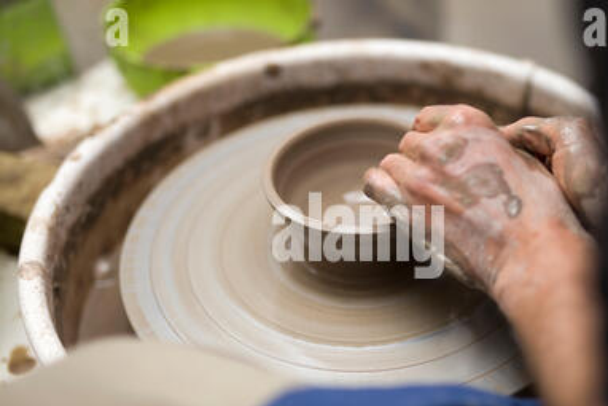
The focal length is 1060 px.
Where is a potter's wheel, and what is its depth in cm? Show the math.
Location: (287, 303)
Endpoints: (137, 214), (526, 379)
Size in the image = √((526 - 137)² + (379 - 214)²) = 423 px
Physical size ≈ 30.0 cm
Distance = focal length · physical size / size in the image = 1060 · 30.0 / 423 = 75.2 cm
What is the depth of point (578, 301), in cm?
54.5
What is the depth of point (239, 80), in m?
0.966
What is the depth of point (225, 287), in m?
0.770
